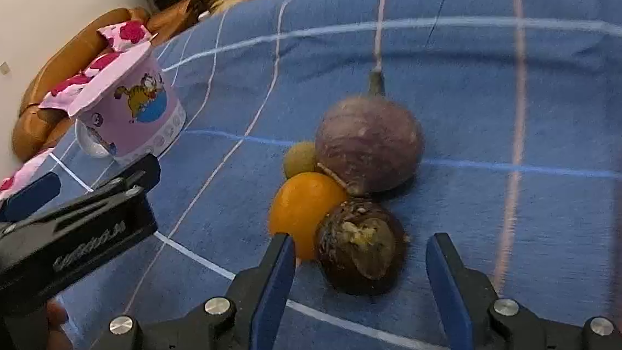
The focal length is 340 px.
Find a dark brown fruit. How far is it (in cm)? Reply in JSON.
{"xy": [359, 240], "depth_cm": 11.8}
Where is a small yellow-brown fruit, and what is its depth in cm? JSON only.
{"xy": [301, 159], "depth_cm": 17.1}
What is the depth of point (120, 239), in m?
0.108
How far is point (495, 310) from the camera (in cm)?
6.9
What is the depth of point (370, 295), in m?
0.131
